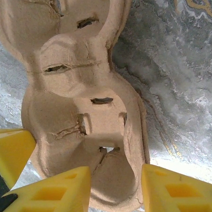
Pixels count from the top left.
how far forward must the claw go to be level with the tray at pixel (x=76, y=76)
1. 12 mm 2. 21 mm 3. 39 mm
3. 39 mm
In the end effector frame, what up/down move lines me up with the tray at pixel (x=76, y=76)?
1. 40 mm down 2. 40 mm up
2. 40 mm up
left shift needed to align gripper with the tray at pixel (x=76, y=76)?
1. Yes 2. No
1. Yes
